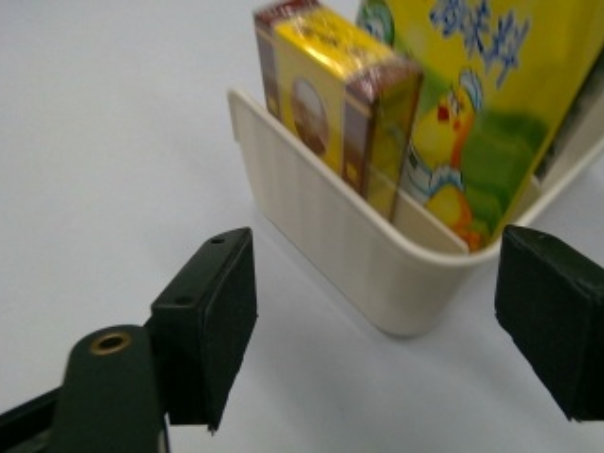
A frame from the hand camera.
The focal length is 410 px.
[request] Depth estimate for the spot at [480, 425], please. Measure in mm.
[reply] 183 mm
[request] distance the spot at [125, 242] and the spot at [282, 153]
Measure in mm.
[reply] 121 mm
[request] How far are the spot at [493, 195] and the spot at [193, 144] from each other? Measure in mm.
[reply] 201 mm
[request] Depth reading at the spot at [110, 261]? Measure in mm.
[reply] 233 mm
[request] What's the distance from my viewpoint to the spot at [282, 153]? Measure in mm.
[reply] 169 mm
